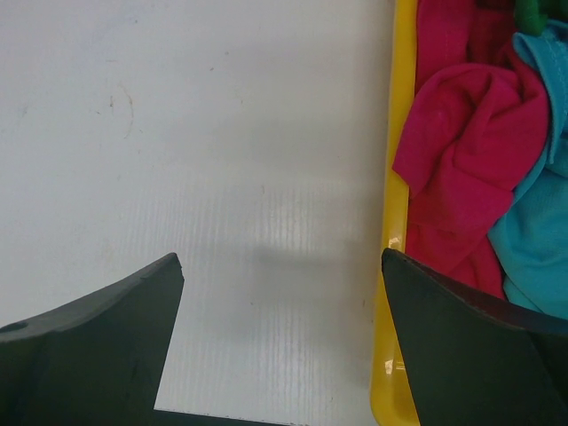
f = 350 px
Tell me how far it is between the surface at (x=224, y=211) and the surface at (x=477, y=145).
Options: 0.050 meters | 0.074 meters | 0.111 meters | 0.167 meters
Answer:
0.167 meters
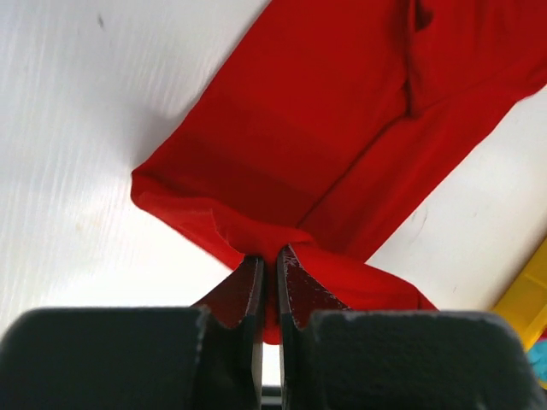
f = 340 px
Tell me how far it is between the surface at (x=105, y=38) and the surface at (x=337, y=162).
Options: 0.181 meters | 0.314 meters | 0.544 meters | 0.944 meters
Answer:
0.181 meters
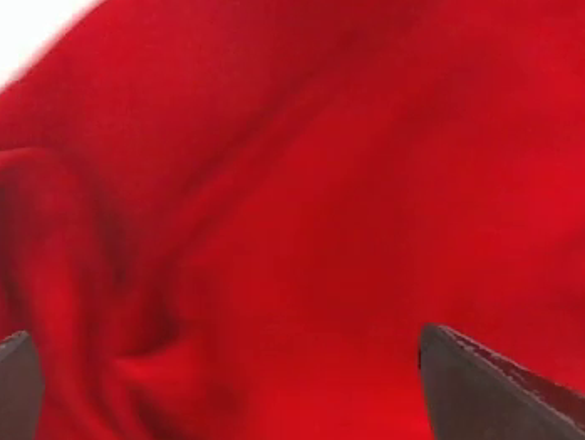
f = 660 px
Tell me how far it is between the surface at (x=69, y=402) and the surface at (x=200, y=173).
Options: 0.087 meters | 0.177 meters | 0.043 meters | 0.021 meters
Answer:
0.087 meters
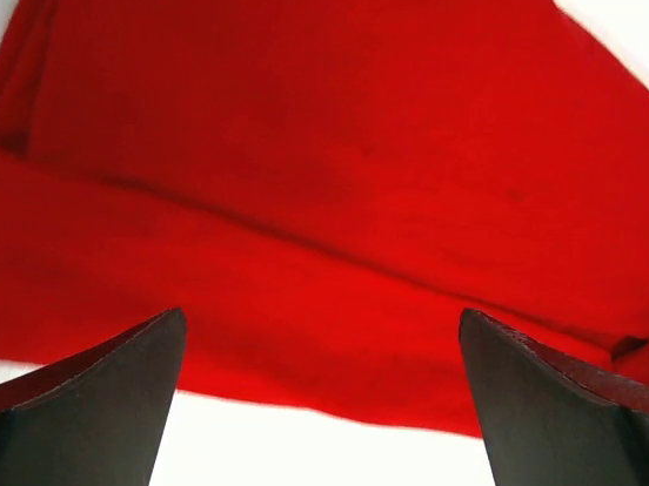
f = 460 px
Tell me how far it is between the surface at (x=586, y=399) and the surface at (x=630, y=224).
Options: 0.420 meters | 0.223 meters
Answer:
0.223 meters
